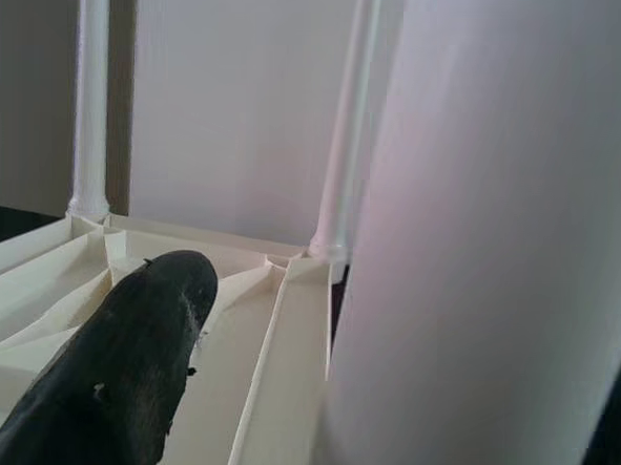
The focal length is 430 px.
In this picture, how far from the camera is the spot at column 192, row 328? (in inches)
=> 3.4in
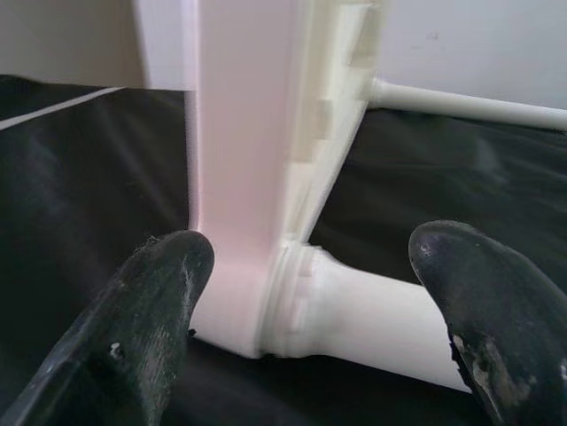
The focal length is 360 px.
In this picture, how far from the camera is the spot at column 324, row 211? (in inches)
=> 10.5in
